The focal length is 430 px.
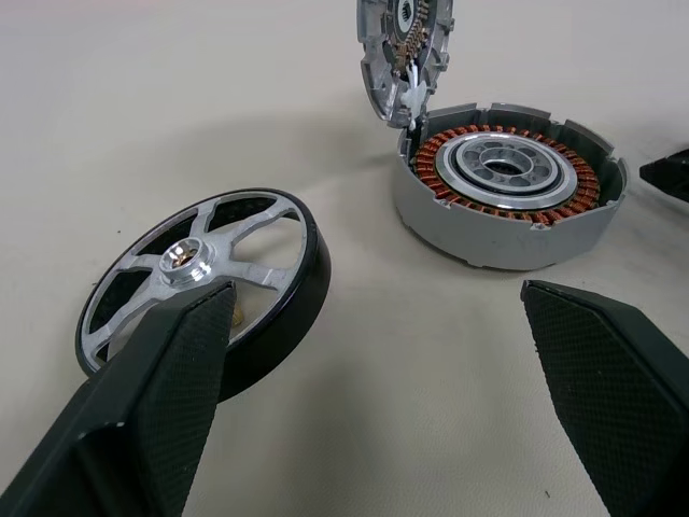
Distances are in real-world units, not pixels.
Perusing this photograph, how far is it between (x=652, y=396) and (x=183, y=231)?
0.14 meters

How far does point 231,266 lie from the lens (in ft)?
0.43

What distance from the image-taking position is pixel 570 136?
192 millimetres

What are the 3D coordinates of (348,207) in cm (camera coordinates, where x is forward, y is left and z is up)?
(19.5, -0.3, 2.5)

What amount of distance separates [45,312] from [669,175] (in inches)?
10.24

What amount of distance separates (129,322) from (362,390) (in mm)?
79

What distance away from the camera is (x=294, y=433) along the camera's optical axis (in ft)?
0.40

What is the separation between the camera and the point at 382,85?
0.529ft

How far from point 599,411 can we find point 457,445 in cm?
5.1

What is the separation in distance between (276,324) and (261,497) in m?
0.04

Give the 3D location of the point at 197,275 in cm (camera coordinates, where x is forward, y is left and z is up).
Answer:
(12.9, 4.4, -0.4)

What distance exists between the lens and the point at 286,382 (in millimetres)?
134

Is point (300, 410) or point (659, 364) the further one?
point (300, 410)

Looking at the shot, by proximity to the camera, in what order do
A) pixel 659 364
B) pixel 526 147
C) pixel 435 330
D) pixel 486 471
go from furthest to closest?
pixel 526 147, pixel 435 330, pixel 486 471, pixel 659 364

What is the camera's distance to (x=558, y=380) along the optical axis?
88 mm

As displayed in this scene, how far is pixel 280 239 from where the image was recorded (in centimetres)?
18.0

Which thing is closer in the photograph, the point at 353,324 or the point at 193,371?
the point at 193,371

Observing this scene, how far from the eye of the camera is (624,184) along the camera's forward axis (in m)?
0.16

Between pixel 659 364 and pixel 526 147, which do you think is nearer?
pixel 659 364

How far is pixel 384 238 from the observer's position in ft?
0.59

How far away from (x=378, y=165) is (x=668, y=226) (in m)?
0.13

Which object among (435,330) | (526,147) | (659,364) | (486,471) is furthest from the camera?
(526,147)

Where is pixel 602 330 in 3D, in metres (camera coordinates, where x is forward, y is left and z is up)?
(0.073, -0.045, -0.012)
